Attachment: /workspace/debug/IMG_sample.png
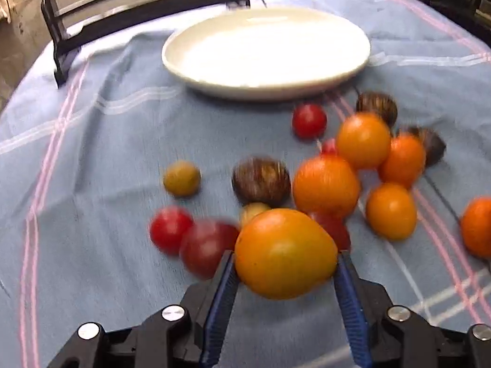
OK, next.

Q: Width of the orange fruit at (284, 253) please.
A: 1.5 inches.
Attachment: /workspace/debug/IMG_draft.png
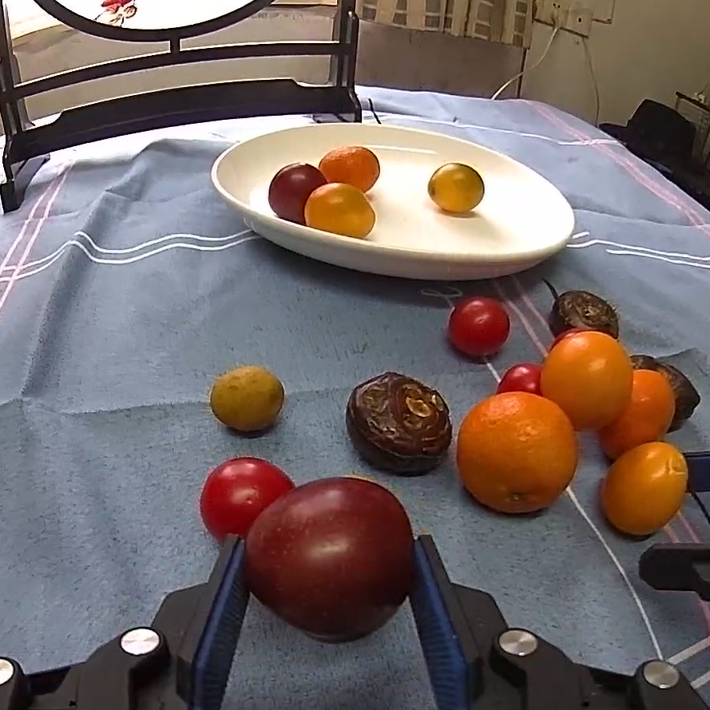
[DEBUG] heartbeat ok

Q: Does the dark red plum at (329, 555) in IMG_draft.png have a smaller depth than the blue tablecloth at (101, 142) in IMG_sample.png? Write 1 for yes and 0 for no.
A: 1
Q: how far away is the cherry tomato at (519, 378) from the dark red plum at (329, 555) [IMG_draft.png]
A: 5.2 inches.
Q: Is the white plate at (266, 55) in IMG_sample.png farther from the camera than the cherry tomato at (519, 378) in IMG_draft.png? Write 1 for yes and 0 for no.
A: 1
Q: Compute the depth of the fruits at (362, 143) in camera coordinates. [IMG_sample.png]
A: 7.2 inches.
